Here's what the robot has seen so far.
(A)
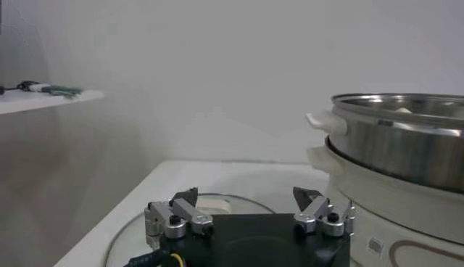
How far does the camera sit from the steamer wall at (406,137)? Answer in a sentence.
The depth is 9.6 inches.
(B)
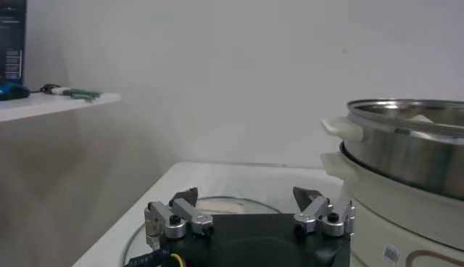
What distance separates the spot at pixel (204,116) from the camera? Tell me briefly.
Maybe 27.2 inches.
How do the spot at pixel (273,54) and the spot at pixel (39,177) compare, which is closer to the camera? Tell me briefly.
The spot at pixel (273,54), it seems.
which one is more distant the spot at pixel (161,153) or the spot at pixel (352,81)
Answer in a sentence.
It would be the spot at pixel (161,153).
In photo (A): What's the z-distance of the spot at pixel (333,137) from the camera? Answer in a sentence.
Its depth is about 14.1 inches.
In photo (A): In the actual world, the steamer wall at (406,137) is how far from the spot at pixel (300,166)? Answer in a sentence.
That's roughly 17.1 inches.
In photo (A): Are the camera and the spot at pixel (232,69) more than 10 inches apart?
yes
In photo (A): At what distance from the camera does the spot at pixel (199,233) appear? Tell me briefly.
Somewhere near 6.2 inches.
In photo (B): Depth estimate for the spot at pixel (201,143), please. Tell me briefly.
Maybe 28.1 inches.
